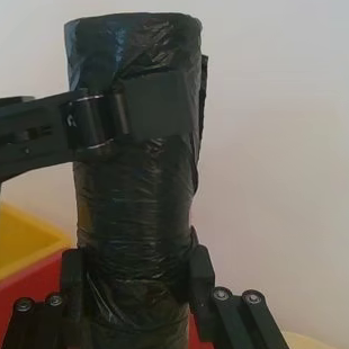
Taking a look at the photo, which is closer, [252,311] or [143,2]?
[252,311]

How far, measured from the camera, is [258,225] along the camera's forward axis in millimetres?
375

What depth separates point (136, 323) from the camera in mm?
158

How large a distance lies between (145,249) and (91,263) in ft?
0.07

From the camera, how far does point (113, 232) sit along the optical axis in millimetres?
151

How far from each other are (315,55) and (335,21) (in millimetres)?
25

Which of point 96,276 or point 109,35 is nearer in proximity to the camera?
point 109,35

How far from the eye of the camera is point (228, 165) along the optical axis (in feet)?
1.23

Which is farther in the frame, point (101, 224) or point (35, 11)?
point (35, 11)

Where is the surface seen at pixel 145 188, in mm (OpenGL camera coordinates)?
(-10, -5, -147)

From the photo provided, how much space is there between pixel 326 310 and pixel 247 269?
0.07 m

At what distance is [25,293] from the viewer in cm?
35.5

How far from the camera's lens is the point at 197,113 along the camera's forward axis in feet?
0.49

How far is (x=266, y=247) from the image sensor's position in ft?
1.23

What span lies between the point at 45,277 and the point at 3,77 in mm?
230

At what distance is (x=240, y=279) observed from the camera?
39.1cm

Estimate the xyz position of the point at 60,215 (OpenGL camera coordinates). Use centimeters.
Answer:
(-12.3, -4.4, -46.5)
